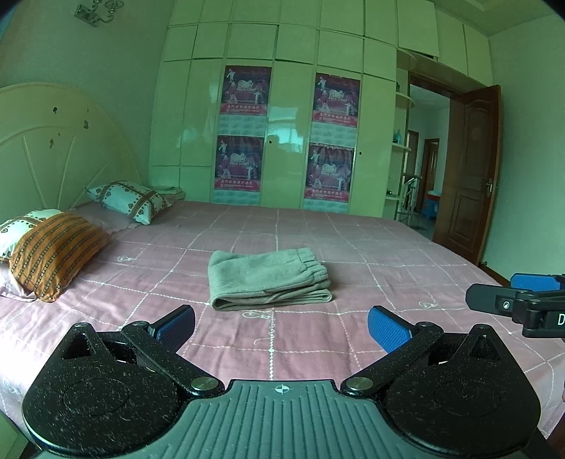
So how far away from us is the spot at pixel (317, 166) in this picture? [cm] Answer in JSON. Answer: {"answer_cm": 200.6}
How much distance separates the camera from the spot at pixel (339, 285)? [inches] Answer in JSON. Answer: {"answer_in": 27.0}
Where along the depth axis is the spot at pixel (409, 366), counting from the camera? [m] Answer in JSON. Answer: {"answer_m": 0.069}
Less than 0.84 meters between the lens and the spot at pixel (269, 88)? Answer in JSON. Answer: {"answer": false}
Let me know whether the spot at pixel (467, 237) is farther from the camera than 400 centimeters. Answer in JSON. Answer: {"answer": false}
